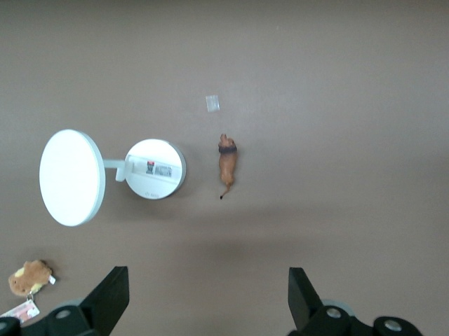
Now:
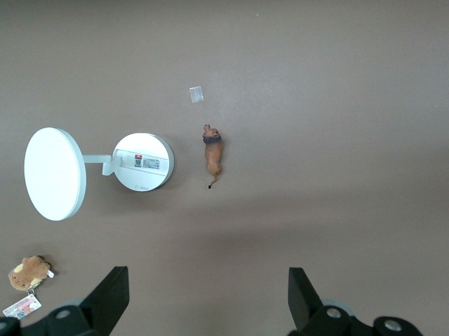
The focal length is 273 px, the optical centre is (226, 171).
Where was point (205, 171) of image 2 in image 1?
[218, 181]
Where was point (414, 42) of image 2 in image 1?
[432, 62]
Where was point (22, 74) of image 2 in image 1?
[38, 75]
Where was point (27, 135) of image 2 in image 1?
[38, 136]
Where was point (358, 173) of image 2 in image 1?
[373, 190]
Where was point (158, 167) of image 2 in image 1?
[170, 175]
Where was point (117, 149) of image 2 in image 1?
[129, 155]
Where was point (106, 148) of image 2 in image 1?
[119, 153]
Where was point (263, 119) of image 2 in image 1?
[278, 131]
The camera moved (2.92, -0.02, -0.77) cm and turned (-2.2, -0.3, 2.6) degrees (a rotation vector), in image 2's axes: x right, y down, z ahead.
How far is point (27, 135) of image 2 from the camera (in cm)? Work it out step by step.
Same point in image 1: (38, 136)
Lens distortion: small
With the camera's turn undone = (38, 136) rotated by (2.2, 0.3, -2.6) degrees = (38, 134)
Parallax in x = 38 - 27 = 11 px
Pixels from centre = 38 - 226 = -188 px
Depth = (focal length · move right - pixels from centre · move ahead) / parallax = (273 · 2.92 - (-188) · (-0.77)) / 11 = (797.16 - 144.76) / 11 = 652.4 / 11 = 59.3 cm
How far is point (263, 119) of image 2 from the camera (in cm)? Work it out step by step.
Same point in image 1: (278, 131)
Lens distortion: small
With the camera's turn undone = (278, 131) rotated by (2.2, 0.3, -2.6) degrees = (278, 118)
Parallax in x = 278 - 263 = 15 px
Pixels from centre = 278 - 226 = 52 px
Depth = (focal length · move right - pixels from centre · move ahead) / parallax = (273 · 2.92 - 52 · (-0.77)) / 15 = (797.16 - (-40.04)) / 15 = 837.2 / 15 = 55.8 cm
